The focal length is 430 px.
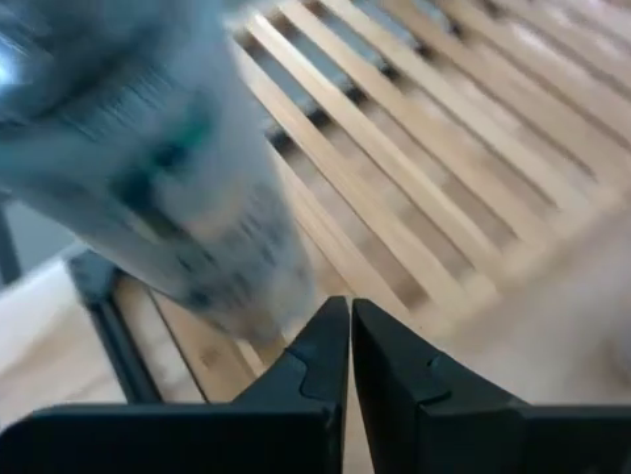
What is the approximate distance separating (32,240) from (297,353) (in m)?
1.747

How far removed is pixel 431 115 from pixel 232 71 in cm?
18.7

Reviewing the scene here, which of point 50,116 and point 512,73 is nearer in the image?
point 50,116

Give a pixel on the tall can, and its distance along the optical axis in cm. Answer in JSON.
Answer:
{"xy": [111, 171], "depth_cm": 7.0}

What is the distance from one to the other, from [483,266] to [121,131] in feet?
0.584

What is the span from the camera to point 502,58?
258mm

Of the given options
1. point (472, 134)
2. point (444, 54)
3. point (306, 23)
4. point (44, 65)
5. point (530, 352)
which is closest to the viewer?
point (44, 65)

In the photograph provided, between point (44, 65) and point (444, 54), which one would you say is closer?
point (44, 65)

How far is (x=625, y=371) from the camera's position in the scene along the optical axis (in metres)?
0.325

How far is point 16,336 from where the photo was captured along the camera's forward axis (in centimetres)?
39.6

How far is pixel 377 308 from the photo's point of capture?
3.86 inches

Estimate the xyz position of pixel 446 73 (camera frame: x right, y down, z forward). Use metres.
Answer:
(0.080, -0.100, 0.260)

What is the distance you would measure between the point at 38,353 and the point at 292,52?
0.348m

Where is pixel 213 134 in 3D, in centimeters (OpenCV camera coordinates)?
(-2.0, -2.0, 8.2)

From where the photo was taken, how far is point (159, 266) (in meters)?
0.103

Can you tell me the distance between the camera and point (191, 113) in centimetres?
7.4

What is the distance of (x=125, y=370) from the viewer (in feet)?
1.185

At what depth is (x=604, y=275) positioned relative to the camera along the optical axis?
1.172ft
